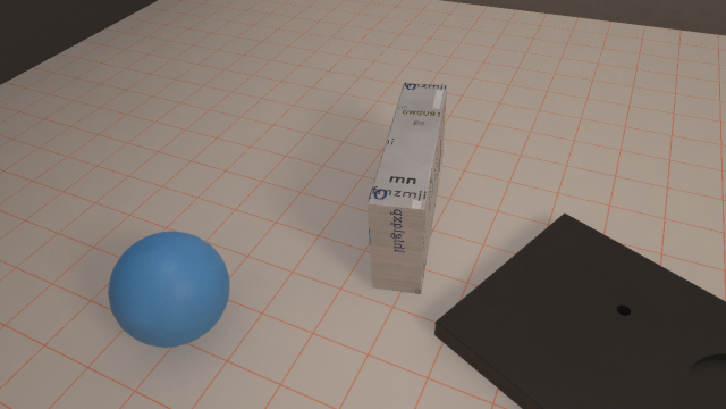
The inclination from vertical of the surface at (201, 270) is 40 deg.
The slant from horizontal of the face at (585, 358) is 0 deg.
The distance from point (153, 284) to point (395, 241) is 5 in.
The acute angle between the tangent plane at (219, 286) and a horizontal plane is 79 deg.
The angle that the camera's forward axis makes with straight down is 48 deg.
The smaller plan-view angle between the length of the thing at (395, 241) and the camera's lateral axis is 78 deg.
